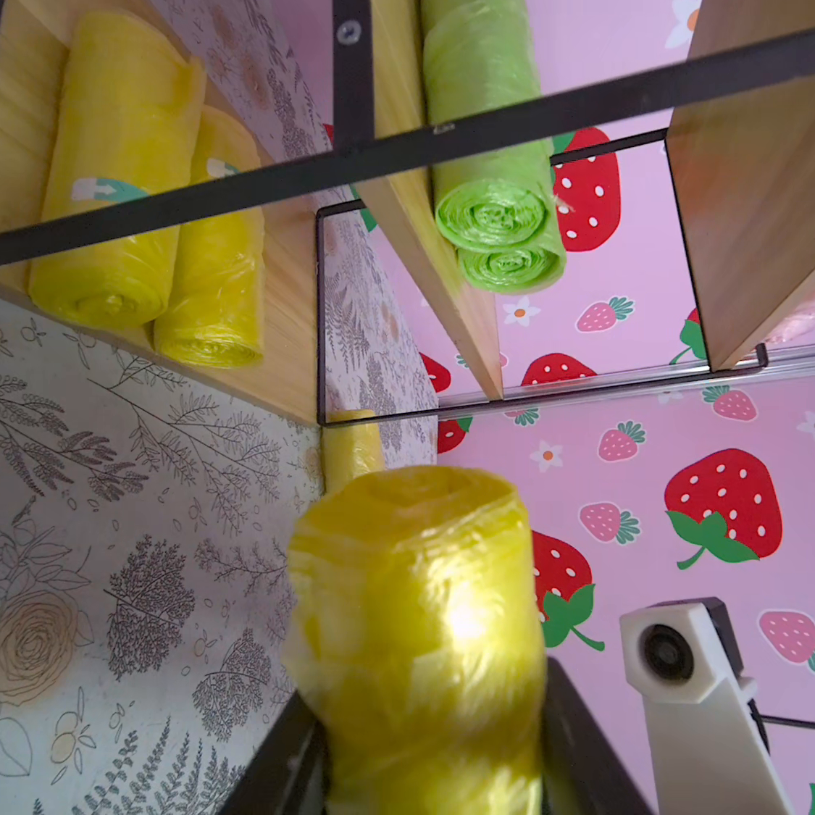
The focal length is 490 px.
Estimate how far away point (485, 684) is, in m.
0.071
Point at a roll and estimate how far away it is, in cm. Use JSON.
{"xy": [420, 624], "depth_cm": 6.7}
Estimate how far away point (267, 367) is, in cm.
36.6
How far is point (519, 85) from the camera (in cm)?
19.5
